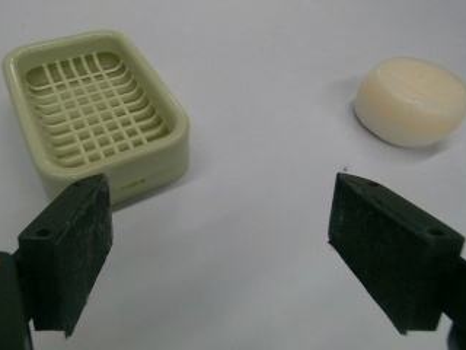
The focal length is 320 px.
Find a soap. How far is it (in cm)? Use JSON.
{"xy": [412, 101], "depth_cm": 20.1}
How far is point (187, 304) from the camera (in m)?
0.150
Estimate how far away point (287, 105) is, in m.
0.240
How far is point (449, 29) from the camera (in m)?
0.331
